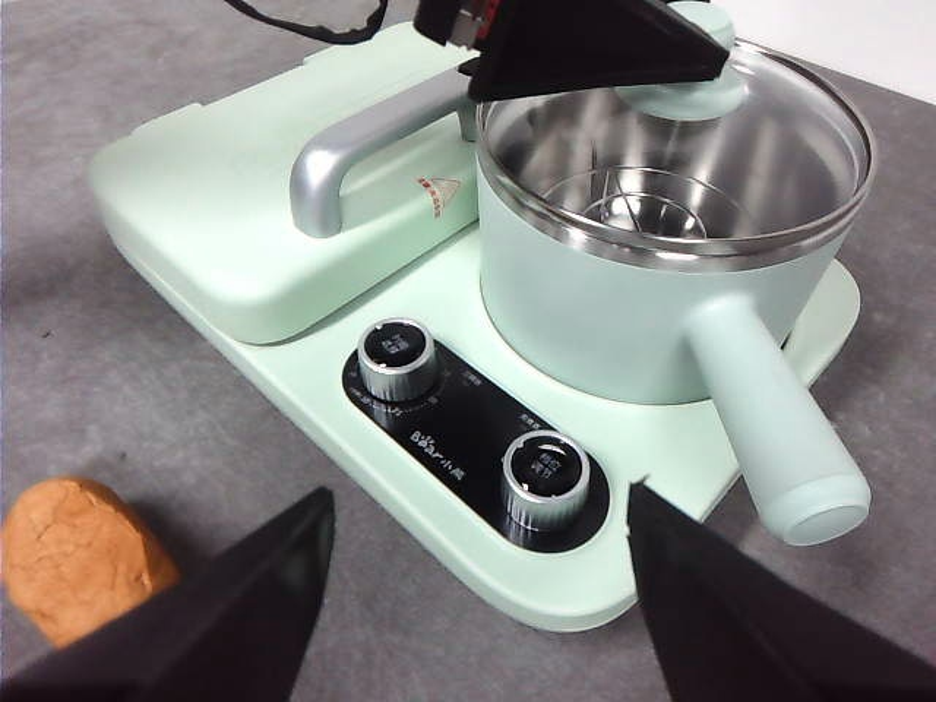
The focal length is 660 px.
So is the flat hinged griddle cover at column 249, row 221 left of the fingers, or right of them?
left
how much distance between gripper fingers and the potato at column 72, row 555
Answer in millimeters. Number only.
212
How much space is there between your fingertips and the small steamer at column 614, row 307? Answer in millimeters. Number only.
143
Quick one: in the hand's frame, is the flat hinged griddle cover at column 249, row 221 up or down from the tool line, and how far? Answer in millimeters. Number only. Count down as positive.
-14
